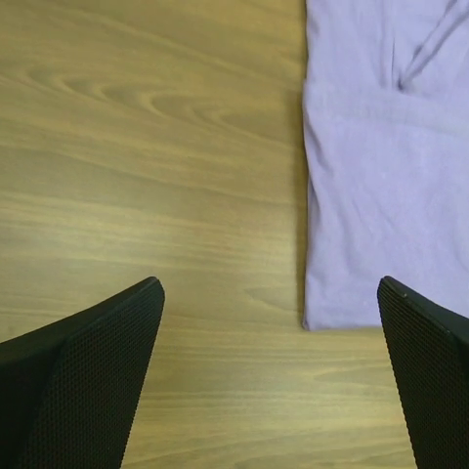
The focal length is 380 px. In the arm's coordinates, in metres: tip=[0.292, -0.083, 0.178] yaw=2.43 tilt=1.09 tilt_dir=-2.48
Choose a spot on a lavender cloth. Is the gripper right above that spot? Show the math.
Lavender cloth: pixel (412, 194)
Spot straight below the gripper: (203, 292)
Offset right in the picture ≈ 0.204 m
Offset up in the picture ≈ 0.096 m
Picture right, in the arm's axes = (cos(yaw), sin(yaw)) = (cos(2.43), sin(2.43)) = (-0.757, 0.653)
Picture up, in the arm's axes = (-sin(yaw), cos(yaw)) = (-0.653, -0.757)
Move = offset right * picture right + offset up * picture up = 0.204 * (-0.757, 0.653) + 0.096 * (-0.653, -0.757) = (-0.217, 0.061) m
Goal = tip + move = (0.292, -0.083) + (-0.217, 0.061) = (0.075, -0.022) m
Length of the move = sqrt((-0.217)^2 + 0.061^2) = 0.225 m
Lined up (within 0.02 m)? 0.225 >= 0.02, so no
